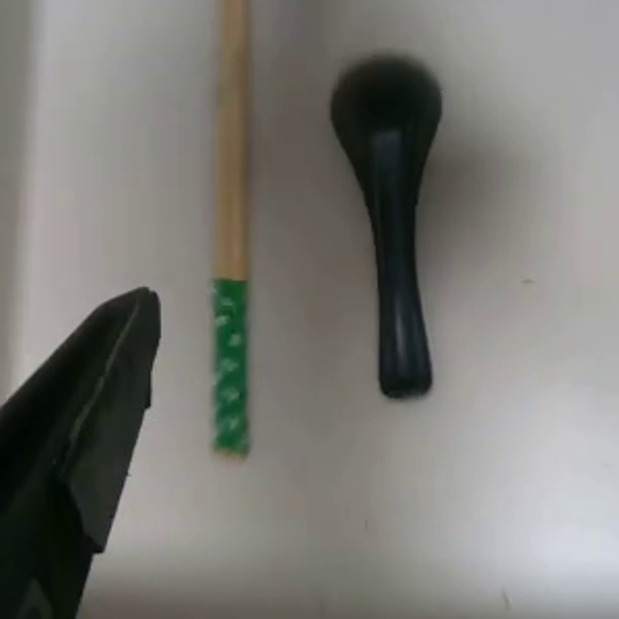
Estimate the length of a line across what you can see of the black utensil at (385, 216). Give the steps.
Real size ≈ 14.4 cm
Endpoints: (385, 58), (385, 393)
Size in pixels = 393 − 58 = 335 px
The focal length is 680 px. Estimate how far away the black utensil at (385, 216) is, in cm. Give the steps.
Depth = focal length × real size ÷ size in pixels = 680 × 14.4 ÷ 335 = 29.2 cm
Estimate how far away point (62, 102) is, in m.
0.30
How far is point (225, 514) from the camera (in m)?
0.29
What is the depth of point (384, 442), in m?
0.29
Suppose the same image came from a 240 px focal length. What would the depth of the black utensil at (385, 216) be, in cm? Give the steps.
Depth = focal length × real size ÷ size in pixels = 240 × 14.4 ÷ 335 = 10.3 cm
